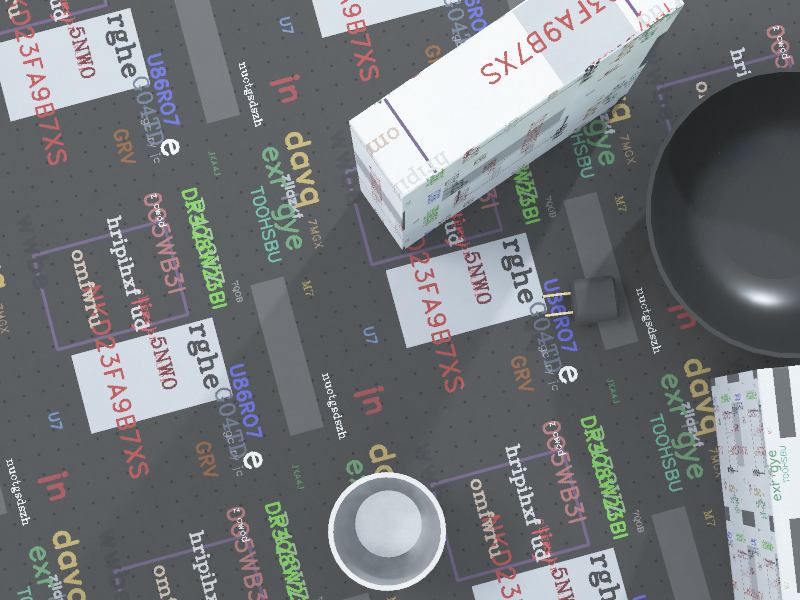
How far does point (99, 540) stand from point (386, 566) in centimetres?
19.4

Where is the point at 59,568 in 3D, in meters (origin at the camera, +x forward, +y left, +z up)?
(1.246, 0.224, -0.176)

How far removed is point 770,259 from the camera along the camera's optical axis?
125.6cm

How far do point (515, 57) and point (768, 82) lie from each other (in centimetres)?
28.8

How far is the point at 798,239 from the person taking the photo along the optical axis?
1.257 m

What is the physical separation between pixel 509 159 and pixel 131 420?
31.0cm

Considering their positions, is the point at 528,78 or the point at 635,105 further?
the point at 635,105

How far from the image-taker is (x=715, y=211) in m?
1.258

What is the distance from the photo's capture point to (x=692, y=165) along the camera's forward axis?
1245 millimetres

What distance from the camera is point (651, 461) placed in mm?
1250

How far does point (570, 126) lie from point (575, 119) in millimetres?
21

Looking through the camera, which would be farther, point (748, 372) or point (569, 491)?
point (569, 491)

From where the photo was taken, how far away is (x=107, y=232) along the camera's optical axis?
4.142 feet

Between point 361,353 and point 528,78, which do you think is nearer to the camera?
point 528,78

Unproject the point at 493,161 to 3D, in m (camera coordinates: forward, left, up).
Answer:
(1.109, -0.055, 0.081)

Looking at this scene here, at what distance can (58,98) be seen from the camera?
1.269 meters

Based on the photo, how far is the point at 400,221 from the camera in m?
1.108
